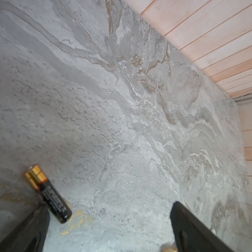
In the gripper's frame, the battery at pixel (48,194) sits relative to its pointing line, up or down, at 0.9 cm up.
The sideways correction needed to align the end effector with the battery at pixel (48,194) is 4.0 cm to the left.
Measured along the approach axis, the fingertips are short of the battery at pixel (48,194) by 0.6 cm.
